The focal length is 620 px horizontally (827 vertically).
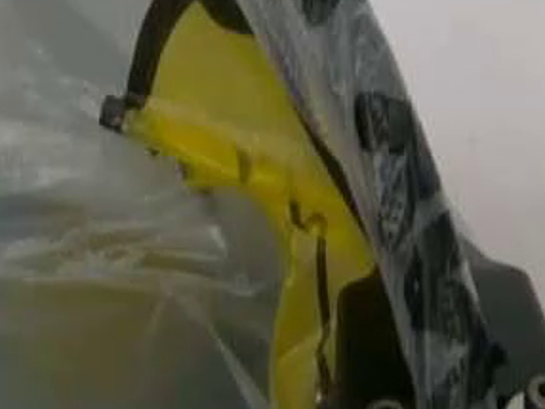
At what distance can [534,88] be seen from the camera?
0.36 m

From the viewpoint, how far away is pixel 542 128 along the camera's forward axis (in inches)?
14.35

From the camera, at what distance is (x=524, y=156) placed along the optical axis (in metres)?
0.37

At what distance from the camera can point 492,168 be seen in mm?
374

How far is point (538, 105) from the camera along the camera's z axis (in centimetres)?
36.3

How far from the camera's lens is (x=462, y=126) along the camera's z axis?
37.3cm

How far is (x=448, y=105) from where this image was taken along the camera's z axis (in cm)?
37.2
